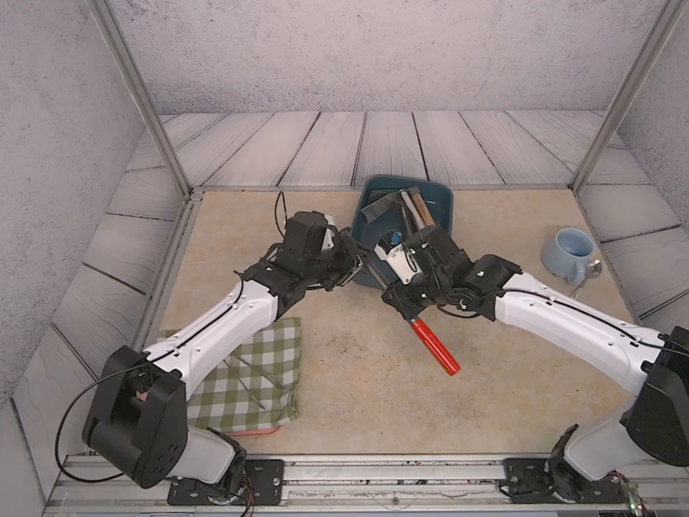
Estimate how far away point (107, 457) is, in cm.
43.7
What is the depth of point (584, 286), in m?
1.015
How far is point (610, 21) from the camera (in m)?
0.904
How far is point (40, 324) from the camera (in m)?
0.705
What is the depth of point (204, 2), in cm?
87.2
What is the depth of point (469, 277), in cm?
57.7
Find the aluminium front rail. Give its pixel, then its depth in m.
(665, 480), 0.765 m
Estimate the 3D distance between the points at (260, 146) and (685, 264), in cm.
105.6
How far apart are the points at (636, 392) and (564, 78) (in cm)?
79.2
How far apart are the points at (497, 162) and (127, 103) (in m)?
0.995
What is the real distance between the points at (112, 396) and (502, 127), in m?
1.040
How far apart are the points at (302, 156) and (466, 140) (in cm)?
46.5
